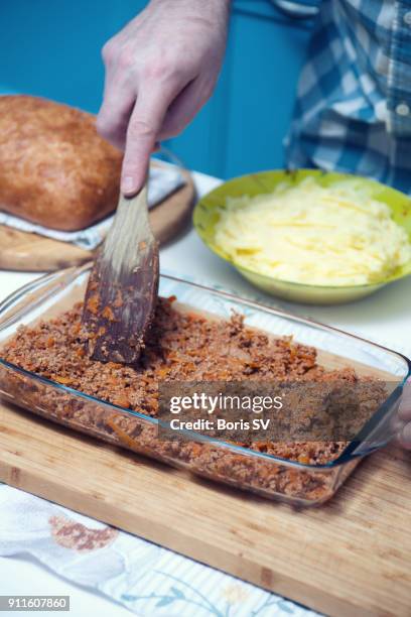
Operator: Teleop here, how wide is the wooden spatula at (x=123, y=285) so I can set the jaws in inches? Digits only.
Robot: 2.1
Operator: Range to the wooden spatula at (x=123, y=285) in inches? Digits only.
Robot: 34.8
